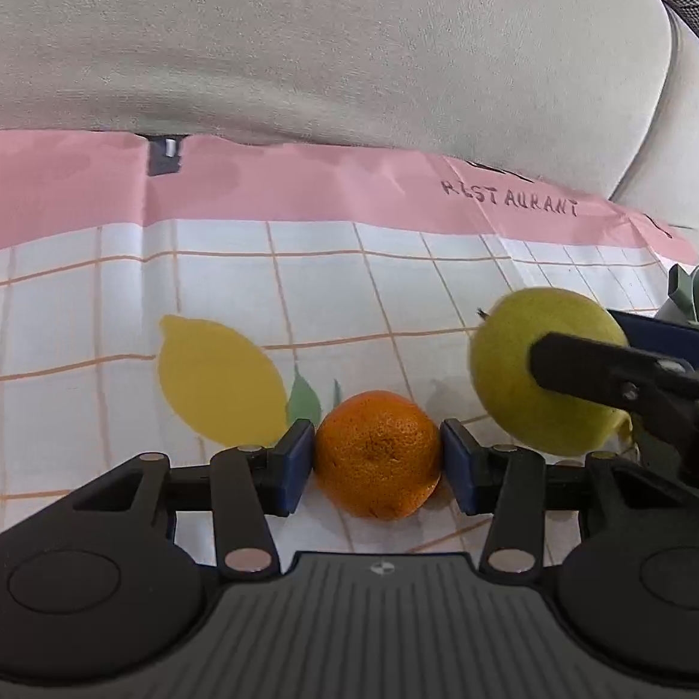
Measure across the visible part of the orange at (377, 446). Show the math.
Real size ≈ 4.0 cm
Edges: (377, 390), (377, 518)
Size in pixels = 518 - 390 = 128 px
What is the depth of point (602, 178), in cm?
48.3
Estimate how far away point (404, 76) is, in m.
0.307
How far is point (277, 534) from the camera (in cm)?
14.8
